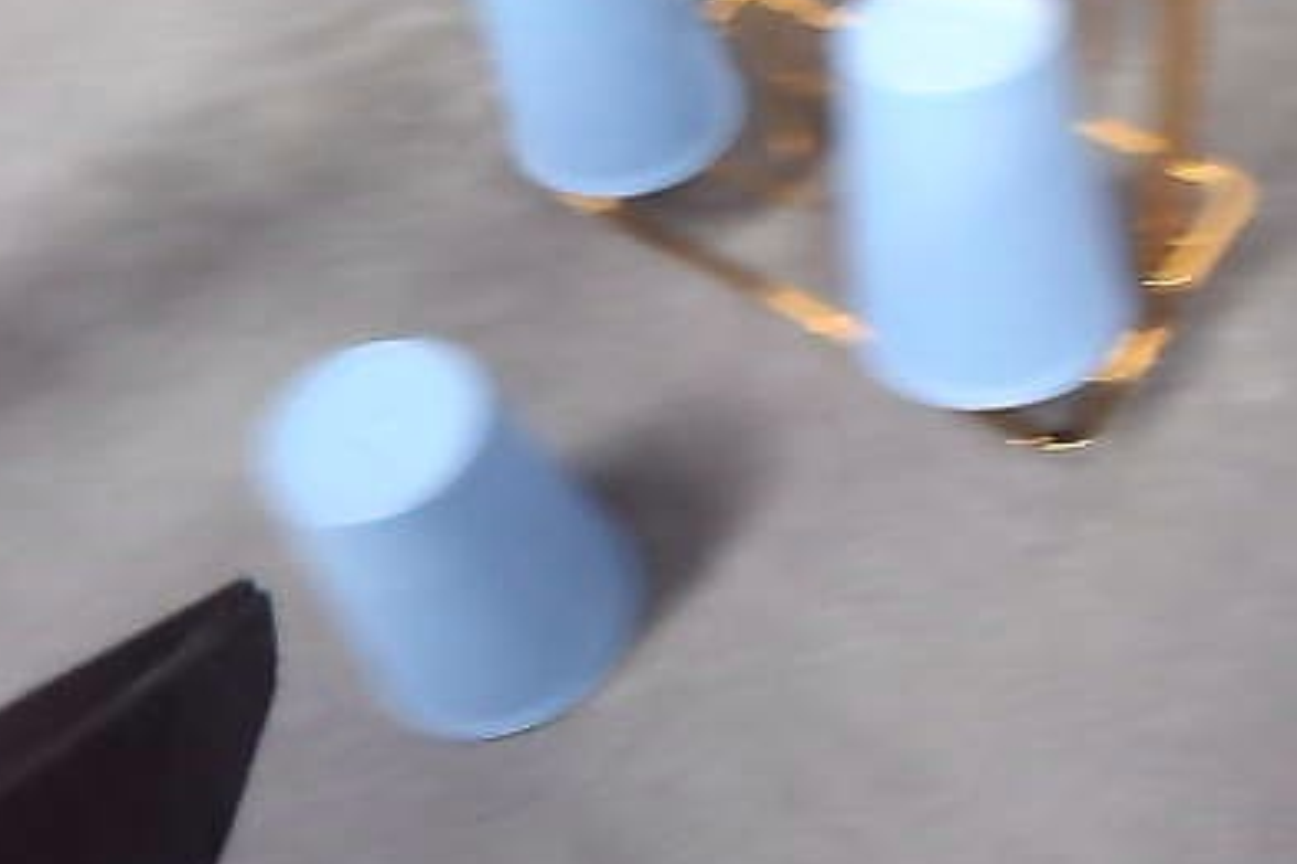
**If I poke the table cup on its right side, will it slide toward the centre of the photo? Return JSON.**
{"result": "no"}

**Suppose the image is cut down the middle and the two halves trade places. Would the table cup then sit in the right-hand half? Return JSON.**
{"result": "yes"}

